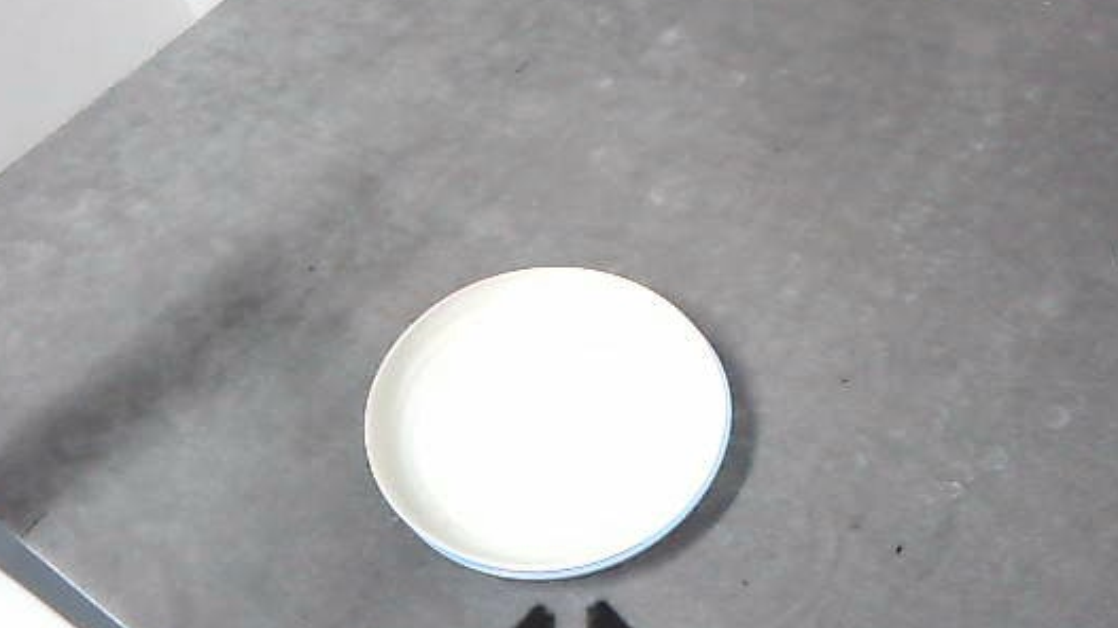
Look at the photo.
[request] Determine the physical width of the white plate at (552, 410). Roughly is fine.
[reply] 20 centimeters.
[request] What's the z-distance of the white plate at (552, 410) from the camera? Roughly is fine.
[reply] 55 centimeters.
